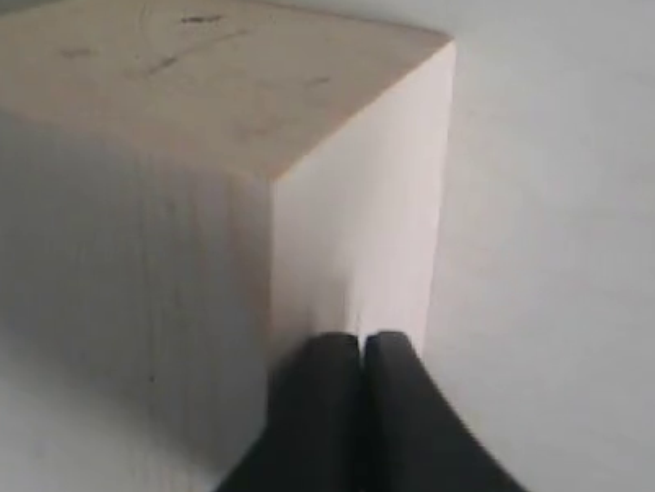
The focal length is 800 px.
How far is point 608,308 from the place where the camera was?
0.170m

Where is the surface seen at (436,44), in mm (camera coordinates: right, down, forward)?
(21, -38, 151)

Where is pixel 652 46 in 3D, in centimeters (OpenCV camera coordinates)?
(5.9, -3.6, 14.2)

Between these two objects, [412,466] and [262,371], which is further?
[262,371]

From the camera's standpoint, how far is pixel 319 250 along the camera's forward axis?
0.111 meters

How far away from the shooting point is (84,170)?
0.103 m

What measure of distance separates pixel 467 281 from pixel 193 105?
9.1 centimetres

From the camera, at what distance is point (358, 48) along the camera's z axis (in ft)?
0.475

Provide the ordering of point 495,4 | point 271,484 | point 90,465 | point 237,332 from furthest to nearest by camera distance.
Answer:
point 495,4, point 90,465, point 237,332, point 271,484

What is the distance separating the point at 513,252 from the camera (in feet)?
0.569

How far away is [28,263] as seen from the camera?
0.115 meters

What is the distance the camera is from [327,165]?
0.349 ft

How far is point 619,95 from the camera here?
14.9 centimetres

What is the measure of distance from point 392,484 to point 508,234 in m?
0.100

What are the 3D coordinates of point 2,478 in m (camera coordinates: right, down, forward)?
(-0.053, 0.038, 0.140)

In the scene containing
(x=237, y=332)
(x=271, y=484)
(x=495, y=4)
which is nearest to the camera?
(x=271, y=484)

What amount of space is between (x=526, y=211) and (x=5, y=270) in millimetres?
101

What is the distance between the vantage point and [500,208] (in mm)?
170

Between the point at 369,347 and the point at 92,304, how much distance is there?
3.9 centimetres

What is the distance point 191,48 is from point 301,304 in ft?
0.178

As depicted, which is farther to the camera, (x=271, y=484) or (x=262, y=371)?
(x=262, y=371)

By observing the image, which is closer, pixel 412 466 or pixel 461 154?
pixel 412 466

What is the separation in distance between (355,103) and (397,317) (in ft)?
0.190
